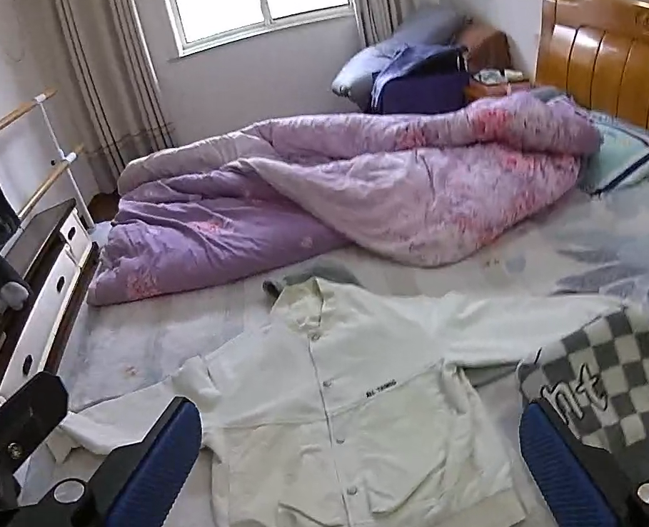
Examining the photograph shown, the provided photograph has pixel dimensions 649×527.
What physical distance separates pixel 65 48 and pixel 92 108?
55.3 centimetres

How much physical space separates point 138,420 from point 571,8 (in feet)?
7.057

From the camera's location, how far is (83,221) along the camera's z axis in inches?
101.41

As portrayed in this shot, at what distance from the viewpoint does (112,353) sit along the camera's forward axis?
3.431 ft

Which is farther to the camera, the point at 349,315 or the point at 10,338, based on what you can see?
the point at 10,338

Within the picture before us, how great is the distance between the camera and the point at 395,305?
998 millimetres

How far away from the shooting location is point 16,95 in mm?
2291

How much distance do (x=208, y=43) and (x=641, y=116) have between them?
9.463 ft

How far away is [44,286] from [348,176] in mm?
1650

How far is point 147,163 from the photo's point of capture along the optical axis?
1.600 meters

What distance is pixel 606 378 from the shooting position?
60.8 centimetres

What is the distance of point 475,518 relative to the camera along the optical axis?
57.0cm

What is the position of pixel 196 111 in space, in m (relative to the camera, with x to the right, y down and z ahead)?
(-0.987, -1.163, 3.131)

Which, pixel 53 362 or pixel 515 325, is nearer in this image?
pixel 515 325

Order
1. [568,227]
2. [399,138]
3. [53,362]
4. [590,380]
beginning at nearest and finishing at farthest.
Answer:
[590,380]
[568,227]
[399,138]
[53,362]

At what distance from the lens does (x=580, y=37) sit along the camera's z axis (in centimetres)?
146.0

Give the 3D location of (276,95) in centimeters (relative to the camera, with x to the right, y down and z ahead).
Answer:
(-37.2, -127.0, 314.1)
